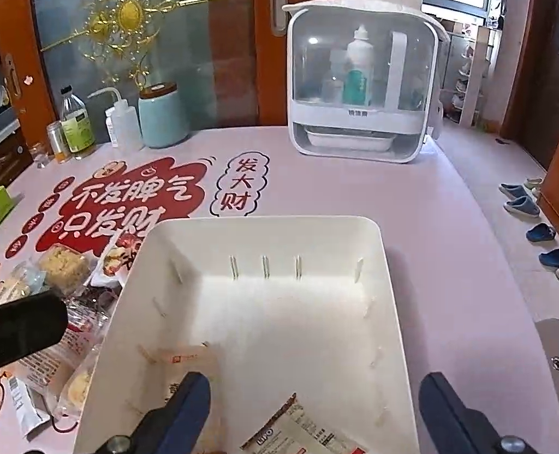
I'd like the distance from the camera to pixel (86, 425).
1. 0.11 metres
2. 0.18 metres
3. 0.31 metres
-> 2
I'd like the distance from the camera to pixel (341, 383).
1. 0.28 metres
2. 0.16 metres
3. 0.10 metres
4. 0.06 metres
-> 1
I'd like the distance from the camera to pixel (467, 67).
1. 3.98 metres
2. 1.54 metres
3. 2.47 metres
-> 3
